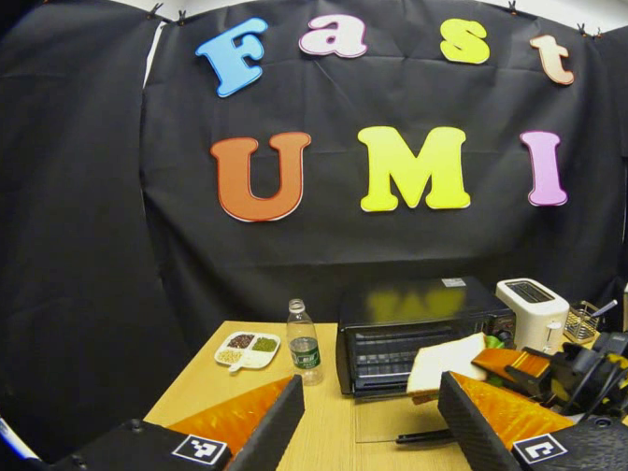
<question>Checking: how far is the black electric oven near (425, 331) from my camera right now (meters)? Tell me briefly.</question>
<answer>About 0.434 metres.</answer>
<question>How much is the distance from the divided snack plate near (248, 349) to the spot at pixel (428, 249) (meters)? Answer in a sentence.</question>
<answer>It's about 0.582 metres.</answer>
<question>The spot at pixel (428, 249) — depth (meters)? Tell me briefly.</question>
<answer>Maybe 0.813 metres.</answer>
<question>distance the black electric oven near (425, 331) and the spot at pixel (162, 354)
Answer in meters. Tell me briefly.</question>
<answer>Just about 0.847 metres.</answer>
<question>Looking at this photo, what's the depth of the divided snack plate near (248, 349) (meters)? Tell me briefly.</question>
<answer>Somewhere near 0.656 metres.</answer>
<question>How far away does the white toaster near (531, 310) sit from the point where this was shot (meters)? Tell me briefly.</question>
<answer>About 0.453 metres from the camera.</answer>
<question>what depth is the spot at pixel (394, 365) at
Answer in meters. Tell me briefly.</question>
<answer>0.516 metres from the camera.</answer>
